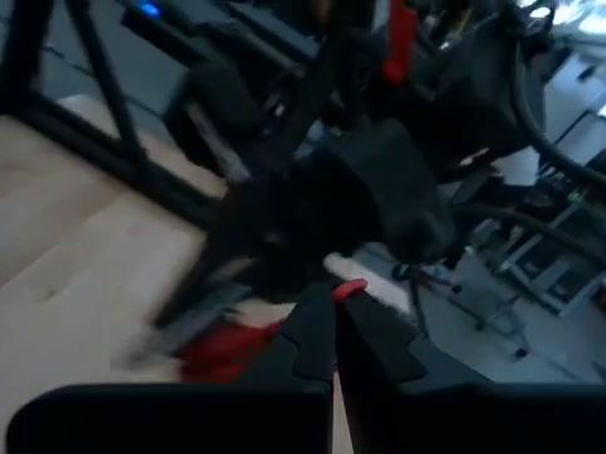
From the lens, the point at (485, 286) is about 3353 millimetres away.
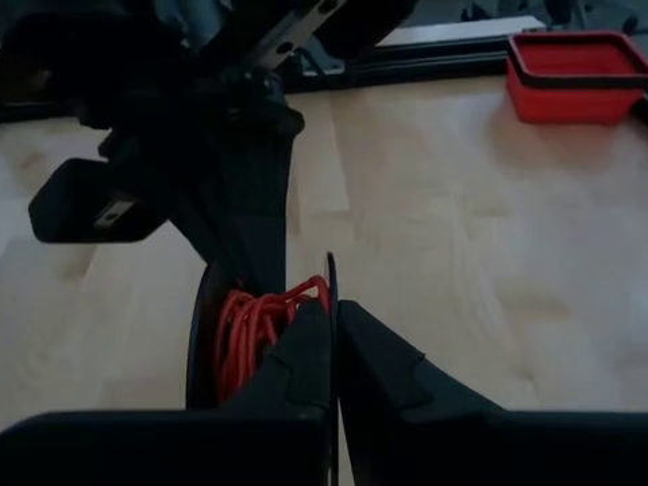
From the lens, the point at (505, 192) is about 377 millimetres away.
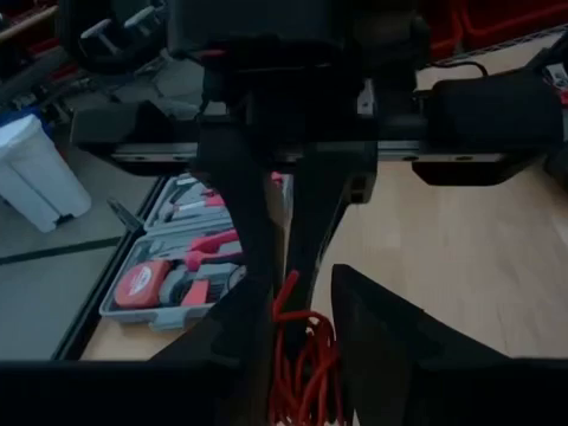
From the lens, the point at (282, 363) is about 147 millimetres away.
